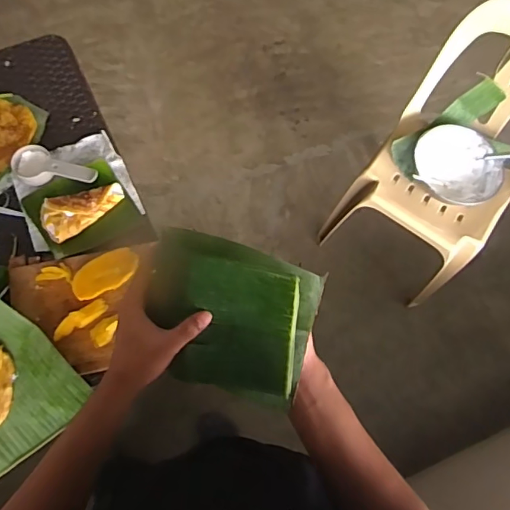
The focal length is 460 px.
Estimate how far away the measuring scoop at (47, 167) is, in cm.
87.7
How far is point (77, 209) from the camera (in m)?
0.852
